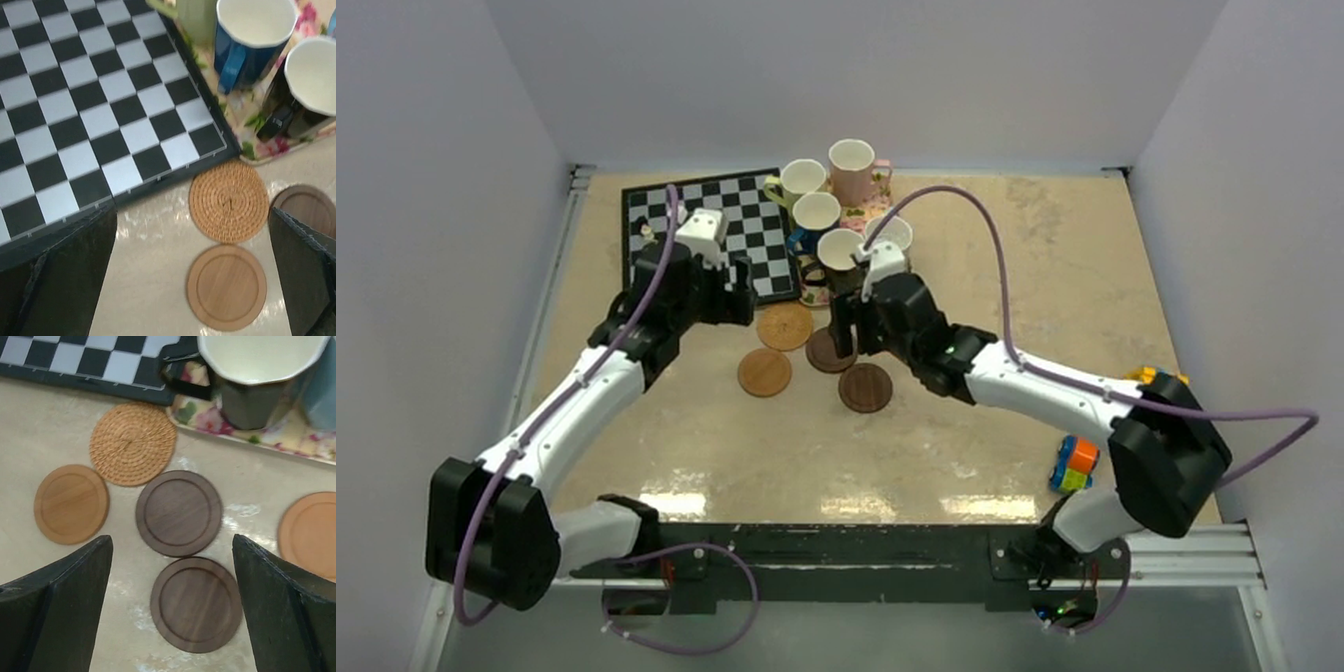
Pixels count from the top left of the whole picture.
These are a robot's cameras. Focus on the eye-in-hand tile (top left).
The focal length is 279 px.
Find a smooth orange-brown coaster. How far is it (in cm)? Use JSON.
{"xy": [226, 286], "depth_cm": 31.0}
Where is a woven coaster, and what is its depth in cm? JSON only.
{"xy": [228, 200], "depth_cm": 33.2}
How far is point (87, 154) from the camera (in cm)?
31.1
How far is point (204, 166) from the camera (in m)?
0.326
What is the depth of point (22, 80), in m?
0.325
